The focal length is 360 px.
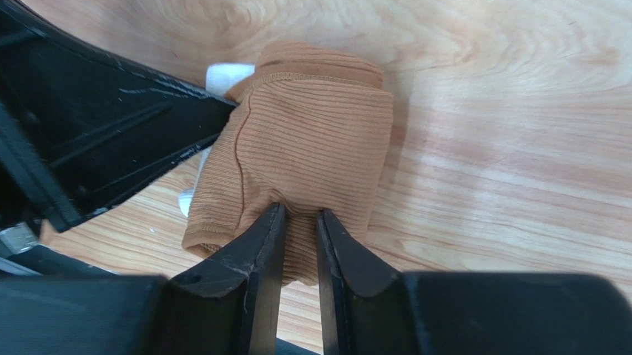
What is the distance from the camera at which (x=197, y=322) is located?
0.05m

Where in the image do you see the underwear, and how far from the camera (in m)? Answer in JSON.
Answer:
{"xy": [308, 145], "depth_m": 0.140}

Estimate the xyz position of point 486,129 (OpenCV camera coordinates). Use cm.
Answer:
(7.3, -2.0, 15.6)

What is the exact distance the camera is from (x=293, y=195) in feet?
0.47

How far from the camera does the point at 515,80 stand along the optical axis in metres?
0.15

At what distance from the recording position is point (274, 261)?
0.380 ft

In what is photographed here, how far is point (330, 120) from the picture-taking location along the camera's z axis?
0.457 feet

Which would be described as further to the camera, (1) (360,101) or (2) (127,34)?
(2) (127,34)

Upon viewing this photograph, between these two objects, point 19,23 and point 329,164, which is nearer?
point 19,23

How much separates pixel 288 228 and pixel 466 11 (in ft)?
0.38

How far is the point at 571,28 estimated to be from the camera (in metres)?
0.14

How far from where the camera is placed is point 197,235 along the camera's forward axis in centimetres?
14.2

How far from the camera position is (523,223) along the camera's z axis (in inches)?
6.25

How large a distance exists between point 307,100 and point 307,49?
2.2cm

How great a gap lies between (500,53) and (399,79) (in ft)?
0.13

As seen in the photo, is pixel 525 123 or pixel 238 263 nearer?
pixel 238 263

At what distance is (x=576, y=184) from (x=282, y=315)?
15.3cm

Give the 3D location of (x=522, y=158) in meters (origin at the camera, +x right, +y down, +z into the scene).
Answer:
(0.087, -0.008, 0.155)
